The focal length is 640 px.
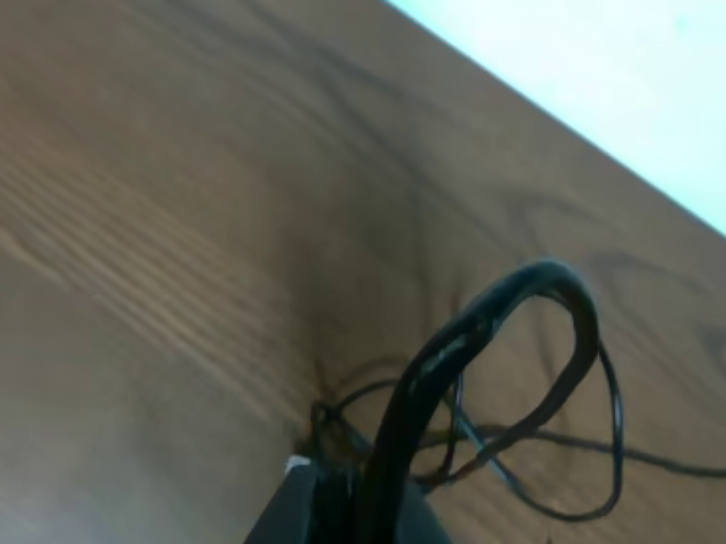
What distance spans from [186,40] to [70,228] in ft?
0.576

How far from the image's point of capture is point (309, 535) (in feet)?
0.248

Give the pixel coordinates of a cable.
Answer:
[497, 307]

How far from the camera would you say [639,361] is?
0.506 m

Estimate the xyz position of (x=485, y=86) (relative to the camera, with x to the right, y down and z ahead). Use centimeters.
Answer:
(10.5, -16.0, 55.7)

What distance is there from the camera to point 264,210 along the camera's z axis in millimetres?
461

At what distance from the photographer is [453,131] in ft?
1.744

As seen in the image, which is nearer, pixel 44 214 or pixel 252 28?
pixel 44 214

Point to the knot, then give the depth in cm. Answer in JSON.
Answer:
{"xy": [499, 440], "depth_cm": 45.1}

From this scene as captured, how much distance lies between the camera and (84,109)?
0.448 meters

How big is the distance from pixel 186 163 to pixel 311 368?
6.74 inches

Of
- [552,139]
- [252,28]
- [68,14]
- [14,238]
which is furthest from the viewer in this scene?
[552,139]

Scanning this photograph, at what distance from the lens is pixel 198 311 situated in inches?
16.65

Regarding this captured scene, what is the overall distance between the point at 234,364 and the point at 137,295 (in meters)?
0.077

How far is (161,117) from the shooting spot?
1.520 ft

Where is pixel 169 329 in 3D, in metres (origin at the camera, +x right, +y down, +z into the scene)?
(-0.126, 0.037, 0.413)

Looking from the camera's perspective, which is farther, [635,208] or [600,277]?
[635,208]

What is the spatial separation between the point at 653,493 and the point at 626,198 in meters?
0.242

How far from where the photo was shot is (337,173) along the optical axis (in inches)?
19.20
